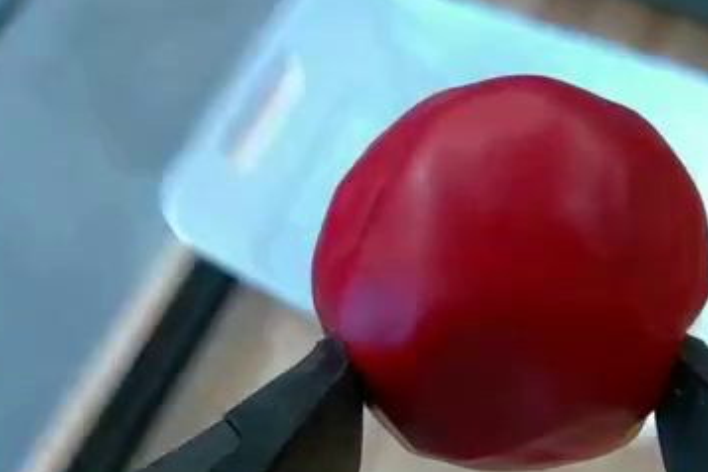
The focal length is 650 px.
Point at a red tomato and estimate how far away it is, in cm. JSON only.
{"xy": [512, 260], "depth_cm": 7.9}
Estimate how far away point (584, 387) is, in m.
0.086
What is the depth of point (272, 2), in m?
1.465
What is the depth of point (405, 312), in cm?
8.3
